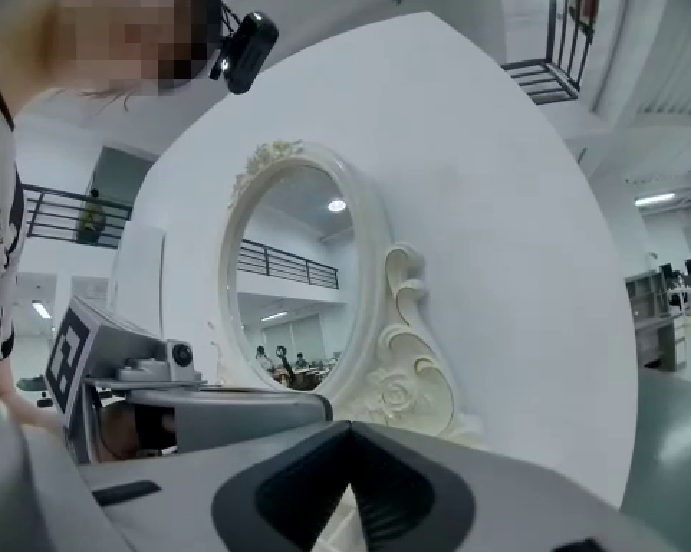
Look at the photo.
Prompt: What distance separates the spot at (254, 134) from the camera?
[A] 70.9 centimeters [B] 250.8 centimeters [C] 164.6 centimeters [D] 108.0 centimeters
Response: A

Prompt: Tell me whether the spot at (207, 403) is closer to the camera than the spot at (473, 258).
[A] No [B] Yes
Response: B

Prompt: What distance is the spot at (359, 288) from the camera at?
[A] 17.7 centimeters [B] 33.9 centimeters [C] 9.2 centimeters
Response: B

Prompt: Between the spot at (385, 327) and the spot at (387, 140), how much farther out is the latter?
[A] 10.1 centimeters [B] 20.6 centimeters
Response: A

